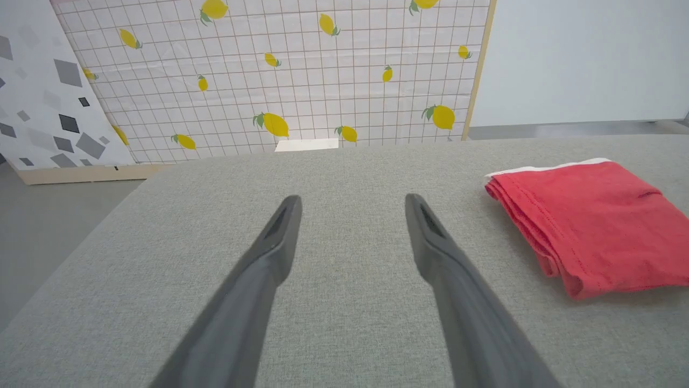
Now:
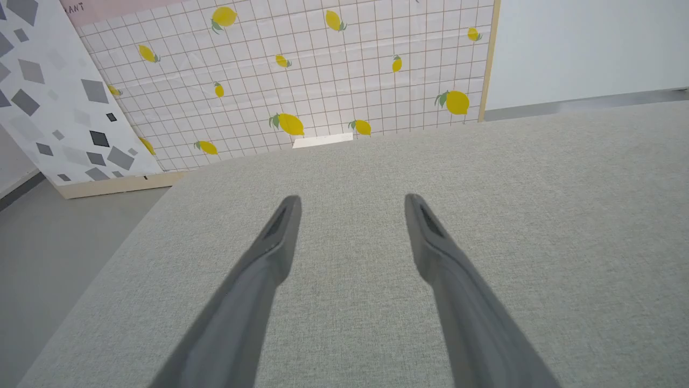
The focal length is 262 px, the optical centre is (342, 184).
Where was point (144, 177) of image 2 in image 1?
[115, 167]
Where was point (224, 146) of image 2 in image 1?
[203, 141]
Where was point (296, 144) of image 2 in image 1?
[279, 147]
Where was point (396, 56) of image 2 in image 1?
[387, 66]
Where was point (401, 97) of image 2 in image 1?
[389, 107]
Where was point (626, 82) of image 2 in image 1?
[601, 111]
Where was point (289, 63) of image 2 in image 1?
[279, 63]
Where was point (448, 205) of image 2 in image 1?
hidden
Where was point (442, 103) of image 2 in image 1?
[429, 117]
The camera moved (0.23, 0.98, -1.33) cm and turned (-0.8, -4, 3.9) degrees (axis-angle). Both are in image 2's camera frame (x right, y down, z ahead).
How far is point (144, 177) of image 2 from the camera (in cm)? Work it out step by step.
Match in image 1: (115, 167)
Lens distortion: small
Corrected for the turn = (115, 167) rotated by (0.8, 4, -3.9) degrees = (144, 178)
Shift in y = 178 − 177 = 1 px, too small to triangulate
Estimated depth ≈ 110.1 cm
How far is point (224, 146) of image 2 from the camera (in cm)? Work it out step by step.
Match in image 1: (203, 141)
Lens distortion: small
Corrected for the turn = (203, 141) rotated by (0.8, 4, -3.9) degrees = (223, 147)
Shift in x = 223 − 224 = -1 px, too small to triangulate
Estimated depth ≈ 100.2 cm
